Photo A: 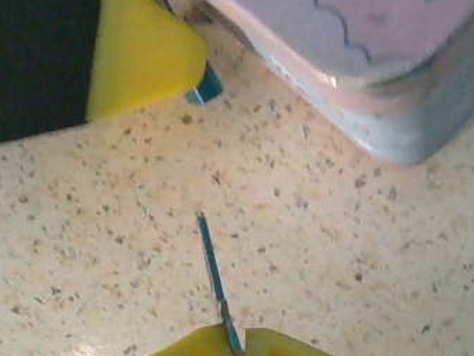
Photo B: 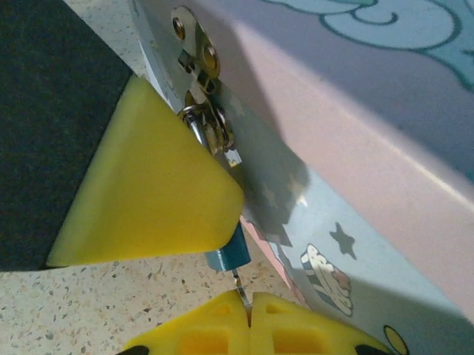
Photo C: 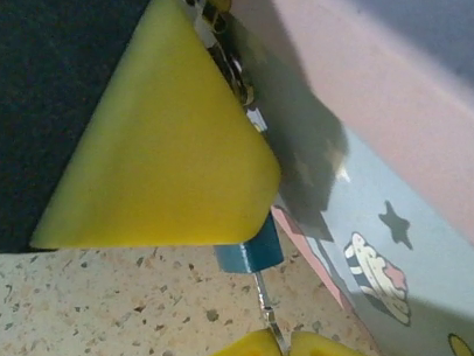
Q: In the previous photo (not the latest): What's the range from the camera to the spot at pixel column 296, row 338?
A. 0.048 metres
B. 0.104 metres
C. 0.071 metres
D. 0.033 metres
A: C.
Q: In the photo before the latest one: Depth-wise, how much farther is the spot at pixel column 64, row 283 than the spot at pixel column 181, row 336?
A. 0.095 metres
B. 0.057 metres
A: A.
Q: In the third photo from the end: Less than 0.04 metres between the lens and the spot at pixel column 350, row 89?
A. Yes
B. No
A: B.
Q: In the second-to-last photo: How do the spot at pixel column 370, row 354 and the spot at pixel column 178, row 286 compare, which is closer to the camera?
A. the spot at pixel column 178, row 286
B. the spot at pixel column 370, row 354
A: B.
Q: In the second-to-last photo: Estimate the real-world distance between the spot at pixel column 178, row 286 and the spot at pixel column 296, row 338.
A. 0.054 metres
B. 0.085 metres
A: B.
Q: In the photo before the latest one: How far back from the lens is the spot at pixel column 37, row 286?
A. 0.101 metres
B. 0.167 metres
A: B.
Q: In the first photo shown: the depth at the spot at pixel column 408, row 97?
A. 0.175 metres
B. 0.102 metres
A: B.
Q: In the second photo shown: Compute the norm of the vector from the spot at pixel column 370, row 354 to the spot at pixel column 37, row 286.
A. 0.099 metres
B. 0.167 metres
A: B.
